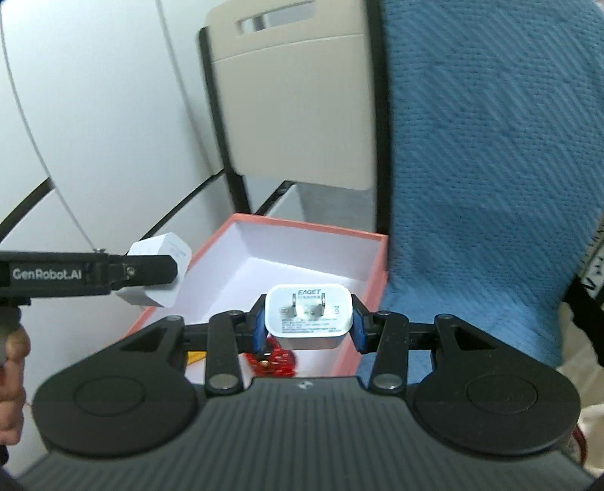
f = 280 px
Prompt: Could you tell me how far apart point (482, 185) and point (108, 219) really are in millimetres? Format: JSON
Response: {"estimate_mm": 663}

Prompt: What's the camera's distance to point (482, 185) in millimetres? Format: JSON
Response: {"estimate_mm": 300}

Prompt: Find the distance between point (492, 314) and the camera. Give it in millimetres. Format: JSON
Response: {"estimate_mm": 390}

